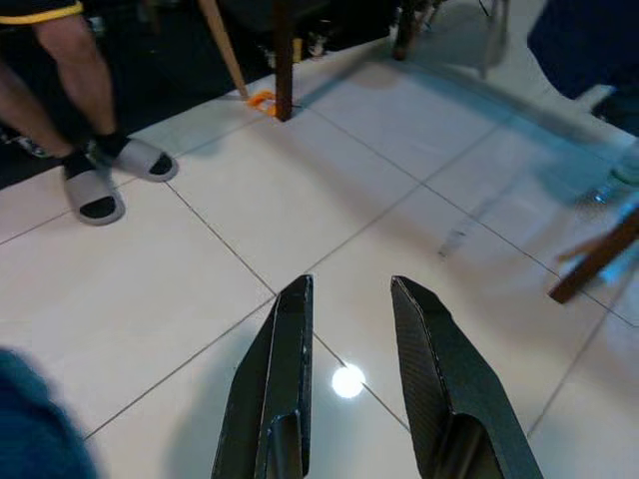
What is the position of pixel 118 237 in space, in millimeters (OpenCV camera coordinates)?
(-503, -2, 1019)

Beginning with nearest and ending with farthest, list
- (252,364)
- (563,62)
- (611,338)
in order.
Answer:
(252,364), (563,62), (611,338)

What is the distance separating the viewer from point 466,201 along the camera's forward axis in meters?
1.139

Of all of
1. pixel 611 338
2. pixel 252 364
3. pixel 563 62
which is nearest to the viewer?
pixel 252 364

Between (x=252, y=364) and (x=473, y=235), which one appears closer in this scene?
(x=252, y=364)

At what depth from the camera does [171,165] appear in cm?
114.0

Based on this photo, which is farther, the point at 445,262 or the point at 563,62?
the point at 445,262

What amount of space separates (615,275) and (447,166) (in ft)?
1.672

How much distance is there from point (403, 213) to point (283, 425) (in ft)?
3.502

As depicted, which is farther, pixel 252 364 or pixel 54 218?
pixel 54 218

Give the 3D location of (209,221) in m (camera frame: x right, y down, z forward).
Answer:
(-0.288, -0.043, 1.062)

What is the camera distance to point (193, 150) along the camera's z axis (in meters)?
1.222

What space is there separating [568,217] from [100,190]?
1.240 meters

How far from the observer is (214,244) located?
40.03 inches

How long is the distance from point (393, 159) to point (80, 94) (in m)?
0.824

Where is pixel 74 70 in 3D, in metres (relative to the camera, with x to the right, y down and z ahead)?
(-0.504, -0.345, 0.838)

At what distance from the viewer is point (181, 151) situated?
3.992 ft

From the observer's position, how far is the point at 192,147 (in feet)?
4.039

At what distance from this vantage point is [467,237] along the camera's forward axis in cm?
106.2

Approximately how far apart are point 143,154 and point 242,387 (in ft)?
3.795

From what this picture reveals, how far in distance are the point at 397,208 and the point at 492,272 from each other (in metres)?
0.291

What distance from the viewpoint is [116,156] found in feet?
3.600

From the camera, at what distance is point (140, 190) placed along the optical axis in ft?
3.666
